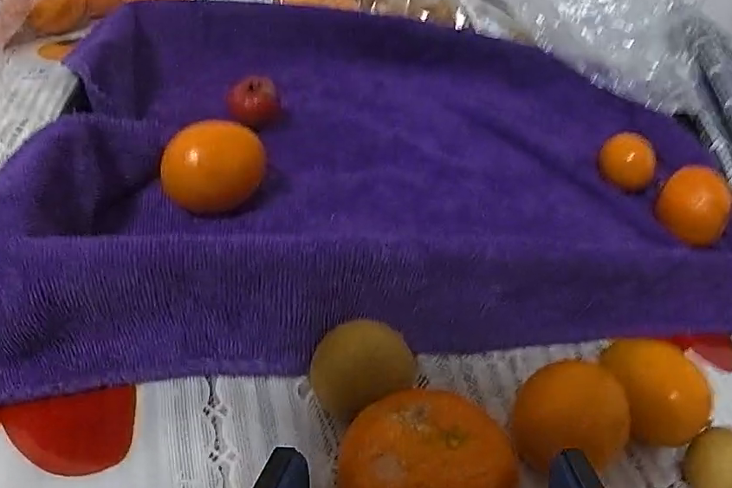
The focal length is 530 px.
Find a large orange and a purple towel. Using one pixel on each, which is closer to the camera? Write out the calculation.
Large orange: at (425, 466), depth ≈ 10.6 cm
Purple towel: at (435, 197), depth ≈ 21.5 cm
Comparison: 10.6 < 21.5
Closer: large orange
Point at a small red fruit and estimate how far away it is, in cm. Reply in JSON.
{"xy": [252, 99], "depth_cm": 20.0}
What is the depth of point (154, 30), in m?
0.220
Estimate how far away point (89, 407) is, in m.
0.118
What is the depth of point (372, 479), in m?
0.107
